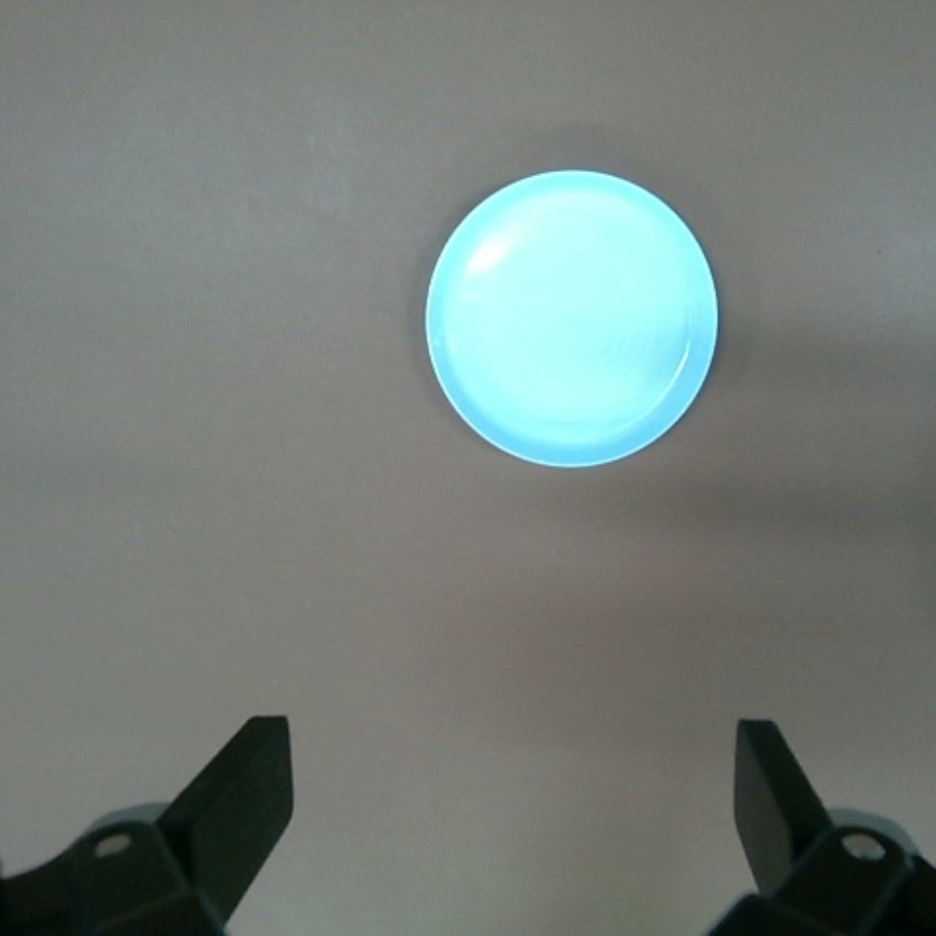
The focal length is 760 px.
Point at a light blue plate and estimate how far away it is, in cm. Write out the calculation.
Pixel: (574, 307)
Edge pixels: (572, 172), (572, 465)
Apparent size = 465 − 172 = 293 px
True size ≈ 18.5 cm
Distance from the camera = focal length × true size ÷ apparent size = 760 × 18.5 ÷ 293 = 48.0 cm
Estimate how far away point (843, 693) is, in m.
0.570
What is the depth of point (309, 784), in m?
0.583
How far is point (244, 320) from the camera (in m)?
0.495
